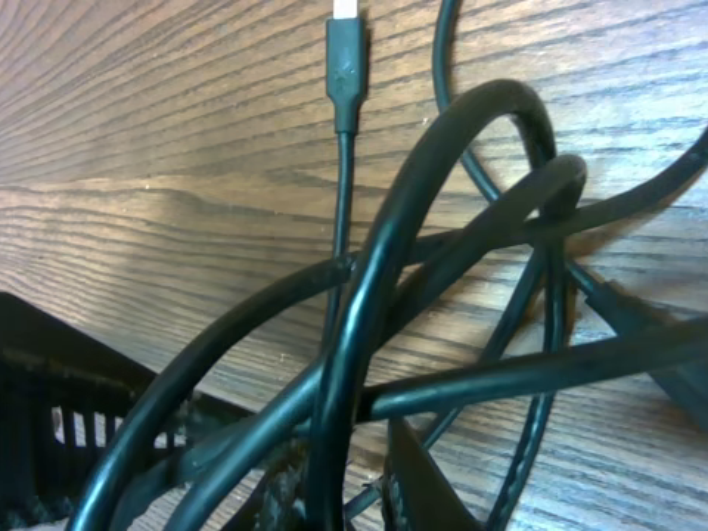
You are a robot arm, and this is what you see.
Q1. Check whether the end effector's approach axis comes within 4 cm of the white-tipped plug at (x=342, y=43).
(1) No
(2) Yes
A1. 1

